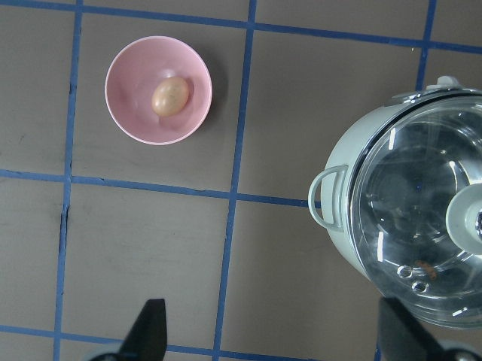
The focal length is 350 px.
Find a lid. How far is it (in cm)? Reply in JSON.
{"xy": [422, 210], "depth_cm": 44.5}
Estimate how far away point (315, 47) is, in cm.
48.0
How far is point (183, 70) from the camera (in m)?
0.47
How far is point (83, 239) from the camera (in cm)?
50.6
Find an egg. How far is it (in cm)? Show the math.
Position in the image: (169, 96)
Opposite edges: (161, 116), (180, 77)
Span in pixels = √((180 − 161)² + (116 − 77)²) = 43 px
Real span ≈ 5.8 cm
Depth = focal length × real span / span in pixels = 350 × 5.8 / 43 = 47.2 cm
